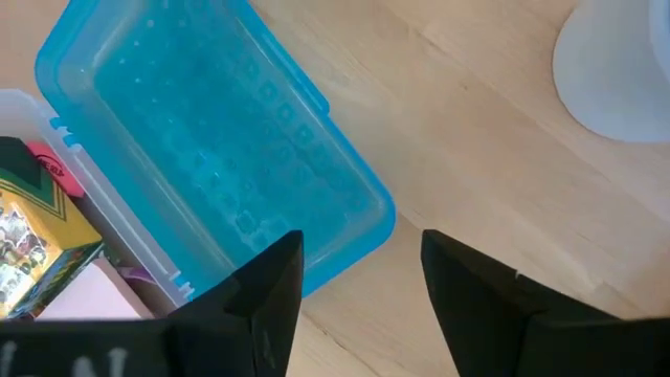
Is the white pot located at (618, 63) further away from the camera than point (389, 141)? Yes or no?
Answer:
No
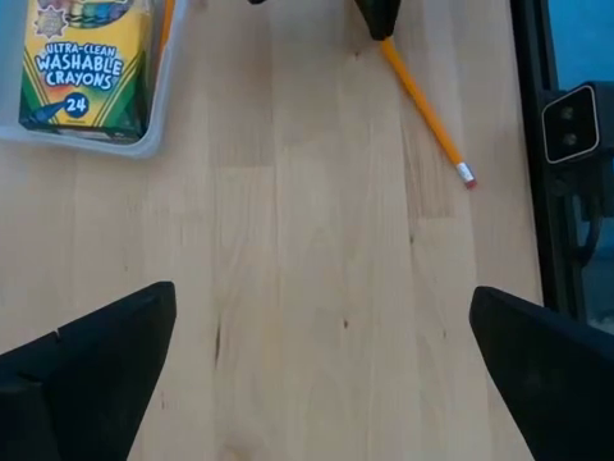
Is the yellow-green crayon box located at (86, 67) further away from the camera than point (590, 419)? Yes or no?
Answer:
Yes
